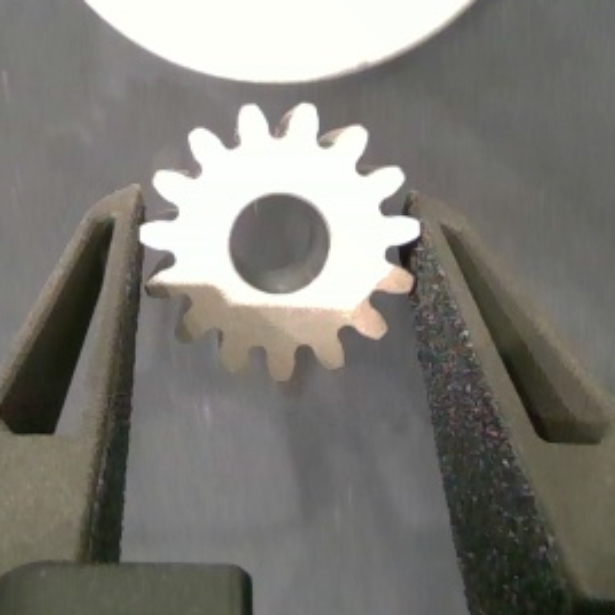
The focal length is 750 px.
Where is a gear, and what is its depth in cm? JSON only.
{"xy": [292, 166], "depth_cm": 10.5}
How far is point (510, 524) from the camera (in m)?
0.08
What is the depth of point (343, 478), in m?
0.20
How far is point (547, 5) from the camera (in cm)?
19.4
